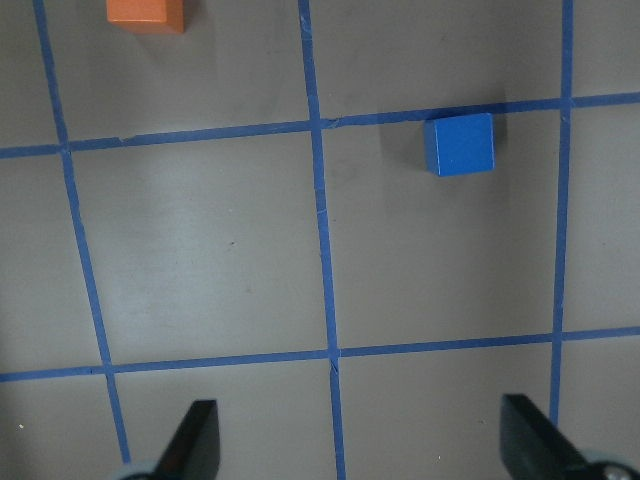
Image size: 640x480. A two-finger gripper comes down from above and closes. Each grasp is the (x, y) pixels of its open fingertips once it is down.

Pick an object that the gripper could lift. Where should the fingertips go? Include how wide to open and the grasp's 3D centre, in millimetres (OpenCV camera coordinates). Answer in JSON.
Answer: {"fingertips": [[454, 105], [456, 182]], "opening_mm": 70, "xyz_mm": [123, -88, 429]}

